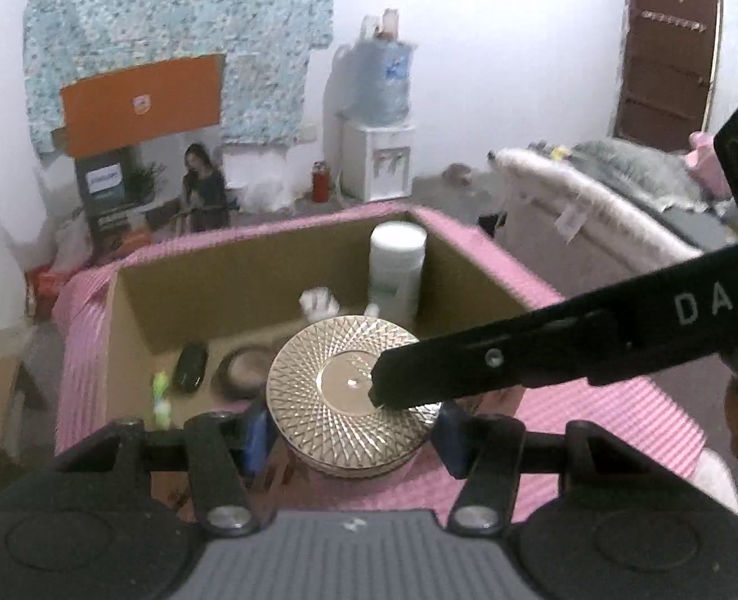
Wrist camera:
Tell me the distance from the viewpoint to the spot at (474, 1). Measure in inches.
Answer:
Maybe 67.6 in.
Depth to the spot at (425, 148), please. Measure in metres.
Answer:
Roughly 2.103 m from the viewpoint.
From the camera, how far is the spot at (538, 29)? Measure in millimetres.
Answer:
1924 mm.
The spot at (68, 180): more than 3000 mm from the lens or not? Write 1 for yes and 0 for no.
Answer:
0
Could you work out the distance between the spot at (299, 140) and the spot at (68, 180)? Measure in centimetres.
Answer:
Around 110.1 cm, point to point.
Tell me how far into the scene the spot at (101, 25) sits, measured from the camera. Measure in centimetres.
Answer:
116.3 cm from the camera.
